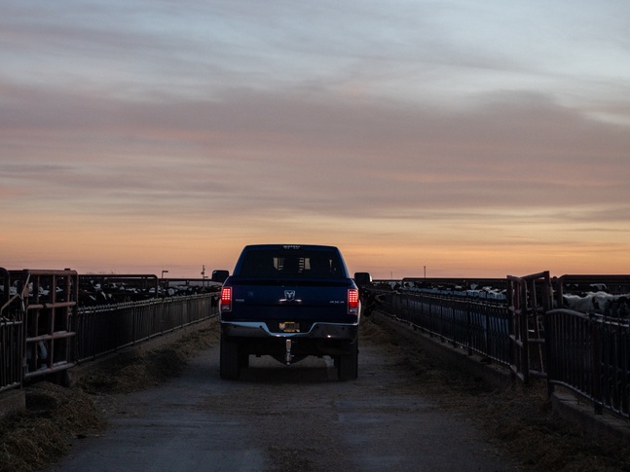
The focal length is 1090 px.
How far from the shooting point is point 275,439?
12348 mm

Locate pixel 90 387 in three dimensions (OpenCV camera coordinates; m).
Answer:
(-3.61, 2.44, 17.45)

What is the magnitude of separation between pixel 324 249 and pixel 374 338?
46.6ft

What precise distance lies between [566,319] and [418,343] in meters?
17.2

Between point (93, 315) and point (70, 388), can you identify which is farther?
point (93, 315)

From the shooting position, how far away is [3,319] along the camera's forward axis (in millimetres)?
13825

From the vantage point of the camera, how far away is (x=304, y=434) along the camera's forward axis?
504 inches

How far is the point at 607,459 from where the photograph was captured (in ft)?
32.8

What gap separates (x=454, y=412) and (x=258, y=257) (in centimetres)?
714

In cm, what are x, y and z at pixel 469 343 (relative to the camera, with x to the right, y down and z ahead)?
(317, 219, 2246)

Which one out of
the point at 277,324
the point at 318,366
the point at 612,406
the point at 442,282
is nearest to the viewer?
the point at 612,406

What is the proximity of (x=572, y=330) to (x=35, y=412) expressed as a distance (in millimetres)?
6698

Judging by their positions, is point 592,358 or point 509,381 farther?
point 509,381

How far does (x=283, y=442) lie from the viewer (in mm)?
12132

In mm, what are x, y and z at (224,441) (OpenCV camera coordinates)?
(-1011, 2294, 12195)

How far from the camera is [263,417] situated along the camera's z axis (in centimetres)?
1434

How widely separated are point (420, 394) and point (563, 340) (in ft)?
13.5

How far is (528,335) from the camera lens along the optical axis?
54.8 feet

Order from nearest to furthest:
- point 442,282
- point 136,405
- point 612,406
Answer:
point 612,406 → point 136,405 → point 442,282

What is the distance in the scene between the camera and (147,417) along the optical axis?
14.4 m

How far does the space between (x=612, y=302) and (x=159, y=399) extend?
801cm

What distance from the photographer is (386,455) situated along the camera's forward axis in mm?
11328

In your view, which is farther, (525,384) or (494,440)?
(525,384)
